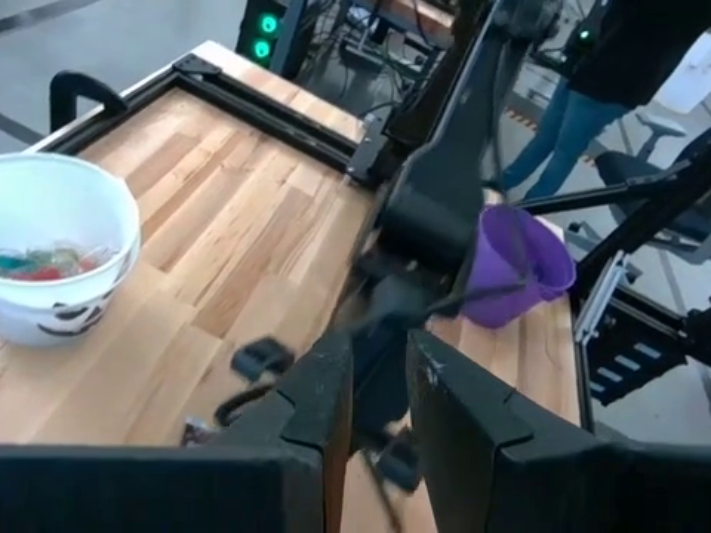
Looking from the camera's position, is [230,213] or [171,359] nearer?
[171,359]

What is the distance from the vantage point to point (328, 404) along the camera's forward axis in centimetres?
6.9

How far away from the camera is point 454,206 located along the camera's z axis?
33.4cm

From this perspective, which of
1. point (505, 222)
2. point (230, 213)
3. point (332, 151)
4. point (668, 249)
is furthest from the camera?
point (668, 249)

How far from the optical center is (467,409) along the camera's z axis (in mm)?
69

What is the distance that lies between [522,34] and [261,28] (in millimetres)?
2046

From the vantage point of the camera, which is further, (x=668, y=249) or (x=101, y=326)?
(x=668, y=249)

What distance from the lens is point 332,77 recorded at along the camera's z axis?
2.68 metres

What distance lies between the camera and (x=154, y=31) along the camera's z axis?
2514 mm

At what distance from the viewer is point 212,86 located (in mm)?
774

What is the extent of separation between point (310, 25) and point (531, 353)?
6.033 ft

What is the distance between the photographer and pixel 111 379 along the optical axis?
426 millimetres

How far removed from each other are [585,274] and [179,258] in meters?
0.62

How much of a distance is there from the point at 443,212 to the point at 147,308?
326 millimetres

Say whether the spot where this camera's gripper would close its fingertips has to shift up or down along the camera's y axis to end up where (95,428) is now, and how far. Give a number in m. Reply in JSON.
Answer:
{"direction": "down", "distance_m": 0.118}

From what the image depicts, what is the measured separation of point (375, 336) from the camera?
27.4cm

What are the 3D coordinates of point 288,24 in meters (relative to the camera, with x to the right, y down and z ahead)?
(-0.258, -0.921, 1.813)

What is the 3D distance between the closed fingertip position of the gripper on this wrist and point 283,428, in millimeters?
50

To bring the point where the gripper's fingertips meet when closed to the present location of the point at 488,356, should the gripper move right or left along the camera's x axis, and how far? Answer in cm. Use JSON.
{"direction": "right", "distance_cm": 16.9}

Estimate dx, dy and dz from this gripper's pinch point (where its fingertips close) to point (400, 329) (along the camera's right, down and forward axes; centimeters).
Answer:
(1.9, 1.6, 16.6)

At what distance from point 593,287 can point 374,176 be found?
38.7 cm

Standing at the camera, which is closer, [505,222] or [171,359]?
[171,359]

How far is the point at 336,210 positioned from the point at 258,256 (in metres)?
0.17

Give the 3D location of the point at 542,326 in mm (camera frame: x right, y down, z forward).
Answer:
(280, 90, 726)

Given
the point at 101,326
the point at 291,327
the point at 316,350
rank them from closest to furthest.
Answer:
the point at 316,350, the point at 101,326, the point at 291,327

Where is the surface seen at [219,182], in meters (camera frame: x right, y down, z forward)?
(-0.186, -0.114, 0.651)

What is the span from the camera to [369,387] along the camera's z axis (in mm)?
283
